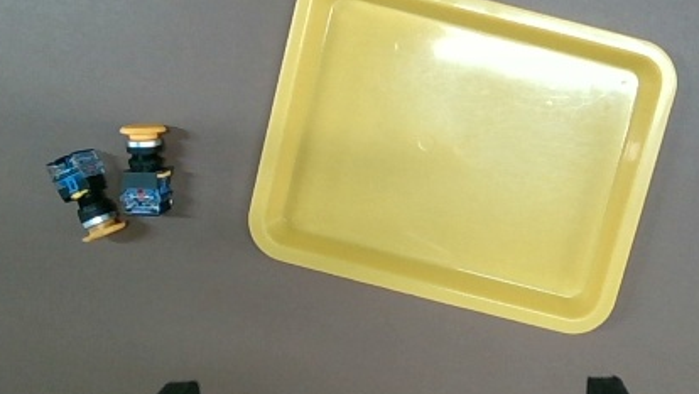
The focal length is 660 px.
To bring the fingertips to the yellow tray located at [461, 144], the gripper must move 3.6 cm right, 1.6 cm up and 43.0 cm forward.
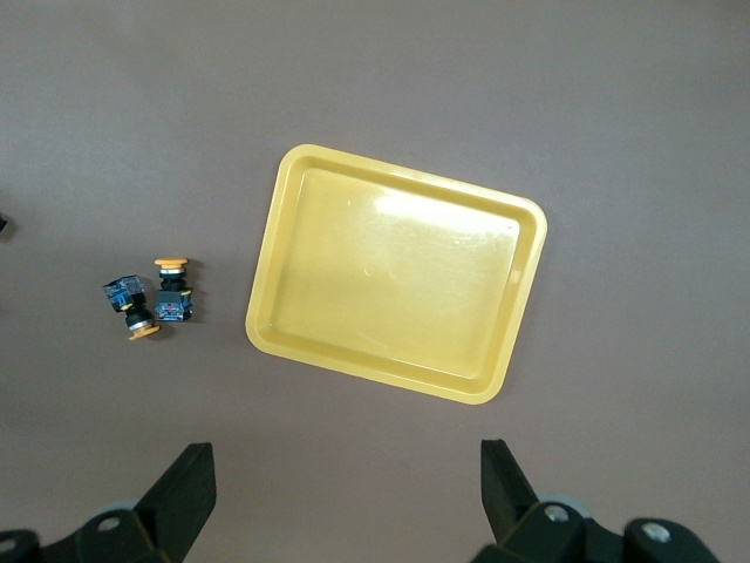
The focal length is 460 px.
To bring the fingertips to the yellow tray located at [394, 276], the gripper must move 3.6 cm right, 2.0 cm up and 42.2 cm forward.
